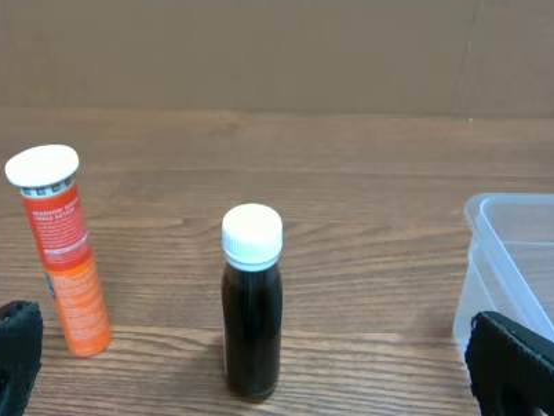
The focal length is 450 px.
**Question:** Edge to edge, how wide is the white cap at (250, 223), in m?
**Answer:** I'd say 0.03 m.

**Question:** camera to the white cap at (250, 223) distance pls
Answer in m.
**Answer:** Close to 0.21 m.

